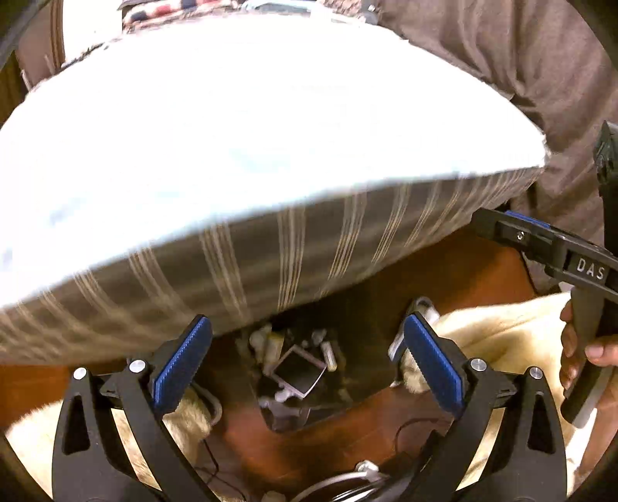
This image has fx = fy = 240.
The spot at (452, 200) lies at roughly 18.8 centimeters from the camera.
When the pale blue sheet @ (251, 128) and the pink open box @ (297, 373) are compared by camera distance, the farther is the pink open box.
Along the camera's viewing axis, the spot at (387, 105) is 12.4 centimeters out.
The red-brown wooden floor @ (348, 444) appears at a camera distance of 39.5 centimeters.
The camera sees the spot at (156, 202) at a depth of 8.3 centimeters.
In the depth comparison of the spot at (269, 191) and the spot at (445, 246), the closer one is the spot at (269, 191).
